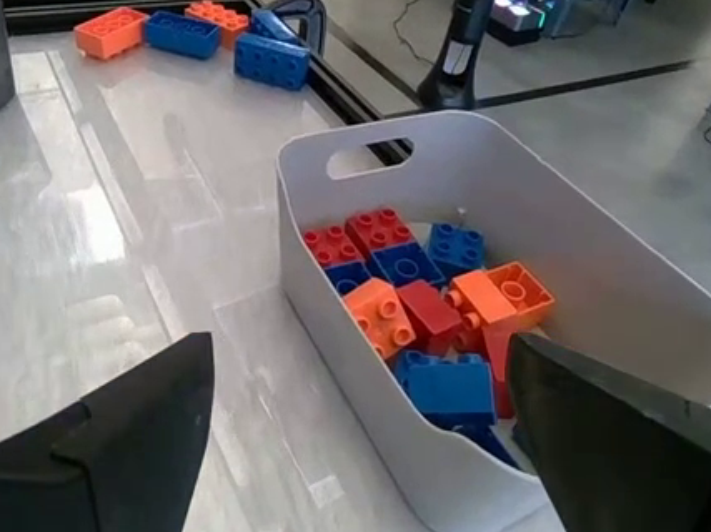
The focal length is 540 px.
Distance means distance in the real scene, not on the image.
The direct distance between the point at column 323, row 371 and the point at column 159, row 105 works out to 27.8 centimetres.
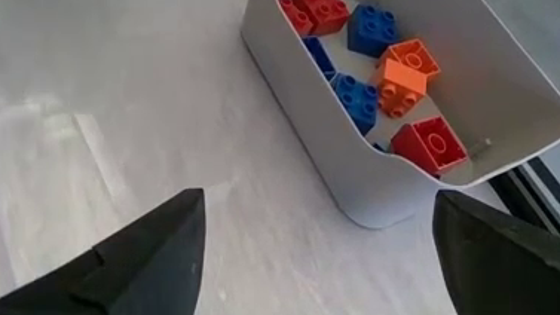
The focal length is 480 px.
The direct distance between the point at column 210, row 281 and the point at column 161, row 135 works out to 8.9 centimetres.
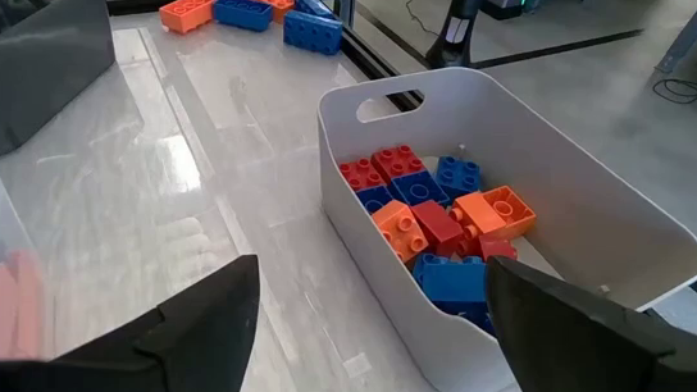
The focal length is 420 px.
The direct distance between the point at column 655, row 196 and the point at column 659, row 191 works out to 4.3 centimetres.
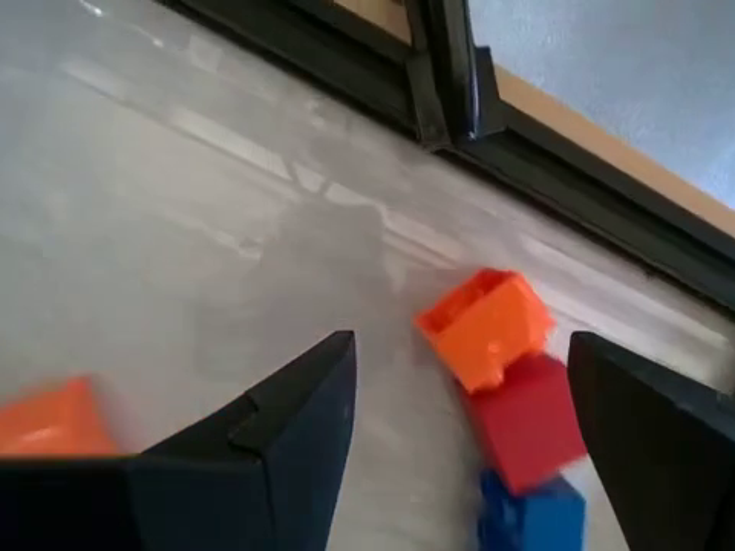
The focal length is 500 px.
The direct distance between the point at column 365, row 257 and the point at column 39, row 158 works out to 10.2 centimetres.
